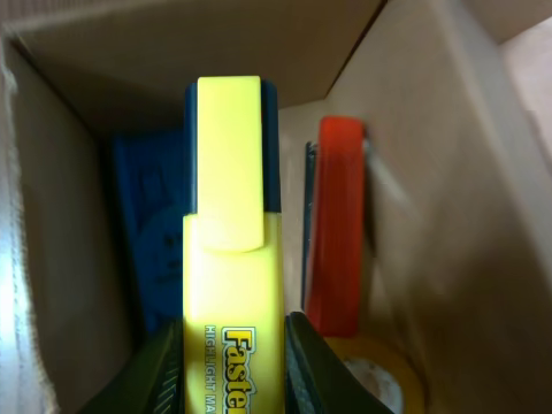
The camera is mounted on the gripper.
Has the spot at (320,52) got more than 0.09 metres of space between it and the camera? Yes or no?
Yes

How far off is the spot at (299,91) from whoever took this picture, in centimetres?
19.7

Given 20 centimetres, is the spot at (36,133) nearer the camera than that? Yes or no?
Yes

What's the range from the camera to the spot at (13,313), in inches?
6.9

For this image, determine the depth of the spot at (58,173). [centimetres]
12.8

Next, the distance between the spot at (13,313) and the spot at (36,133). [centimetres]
11.2

